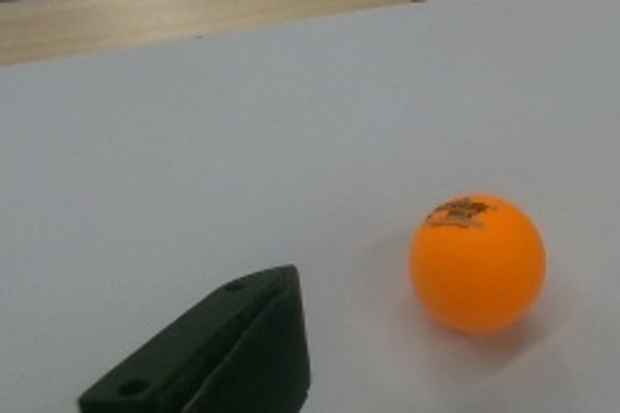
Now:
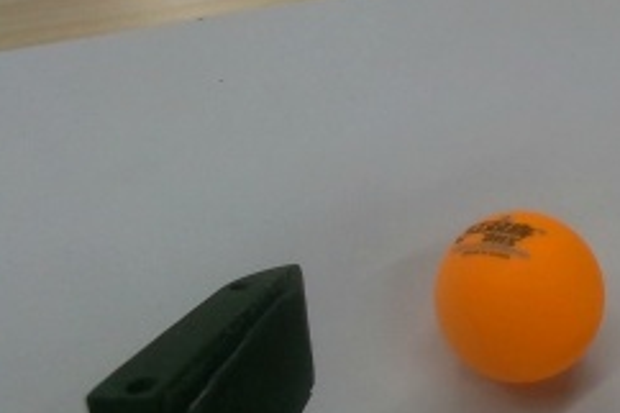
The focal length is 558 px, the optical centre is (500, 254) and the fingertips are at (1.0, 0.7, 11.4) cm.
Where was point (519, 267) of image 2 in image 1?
[475, 236]
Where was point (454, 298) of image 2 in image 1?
[424, 262]
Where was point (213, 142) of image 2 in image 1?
[212, 144]
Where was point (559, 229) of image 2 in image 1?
[508, 207]
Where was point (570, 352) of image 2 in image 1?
[518, 307]
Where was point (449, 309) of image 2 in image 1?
[420, 270]
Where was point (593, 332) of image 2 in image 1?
[536, 290]
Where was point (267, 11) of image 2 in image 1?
[257, 31]
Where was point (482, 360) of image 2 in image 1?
[447, 311]
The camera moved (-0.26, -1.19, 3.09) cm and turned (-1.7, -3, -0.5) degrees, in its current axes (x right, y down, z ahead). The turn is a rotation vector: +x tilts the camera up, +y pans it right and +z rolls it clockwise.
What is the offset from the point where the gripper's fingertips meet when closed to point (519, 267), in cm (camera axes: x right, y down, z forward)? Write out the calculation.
In image 1: (475, 236)
Lens distortion: small
Without the rotation = (475, 236) rotated by (1.7, 3, 0.5) degrees = (504, 219)
Parallax in y = 219 - 267 = -48 px
Pixels from centre = 219 - 254 = -35 px
Depth = (focal length * move down - pixels from centre * move ahead) / parallax = (558 * (-1.19) - (-35) * 3.09) / (-48) = (-664.02 - (-108.15)) / (-48) = -555.87 / (-48) = 11.6 cm
Right of the camera = (x - centre x) * depth / focal length = (519 - 500) * 11.6 / 558 = 0.4 cm
Down from the camera = (y - centre y) * depth / focal length = (267 - 254) * 11.6 / 558 = 0.3 cm
Offset = (right, down, depth) - fingertips = (0.4, 0.3, 11.6) - (1.0, 0.7, 11.4) = (-0.6, -0.4, 0.2) cm
Would closing now pinch that exact spot? yes
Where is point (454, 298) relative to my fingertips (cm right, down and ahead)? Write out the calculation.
In image 1: (424, 262)
Lens distortion: small
Without the rotation = (424, 262) rotated by (1.7, 3, 0.5) degrees = (454, 245)
Parallax in y = 245 - 298 = -53 px
Pixels from centre = 245 - 254 = -9 px
Depth = (focal length * move down - pixels from centre * move ahead) / parallax = (558 * (-1.19) - (-9) * 3.09) / (-53) = (-664.02 - (-27.81)) / (-53) = -636.21 / (-53) = 12.0 cm
Right of the camera = (x - centre x) * depth / focal length = (454 - 500) * 12.0 / 558 = -1.0 cm
Down from the camera = (y - centre y) * depth / focal length = (298 - 254) * 12.0 / 558 = 0.9 cm
Offset = (right, down, depth) - fingertips = (-1.0, 0.9, 12.0) - (1.0, 0.7, 11.4) = (-2.0, 0.2, 0.6) cm
Would closing now pinch that exact spot? maybe
